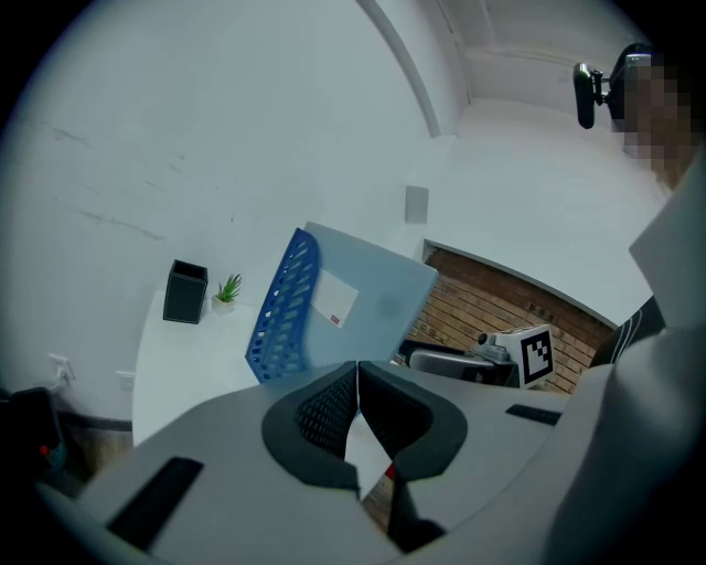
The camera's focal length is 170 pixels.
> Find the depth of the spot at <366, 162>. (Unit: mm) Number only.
616
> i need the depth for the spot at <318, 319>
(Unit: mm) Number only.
229
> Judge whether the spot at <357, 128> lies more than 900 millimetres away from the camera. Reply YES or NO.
NO
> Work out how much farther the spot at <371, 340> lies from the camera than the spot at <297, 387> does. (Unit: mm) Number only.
117
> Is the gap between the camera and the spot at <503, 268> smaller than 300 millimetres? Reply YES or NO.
NO
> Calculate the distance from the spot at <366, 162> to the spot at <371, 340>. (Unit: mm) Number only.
718
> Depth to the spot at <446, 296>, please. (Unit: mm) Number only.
962
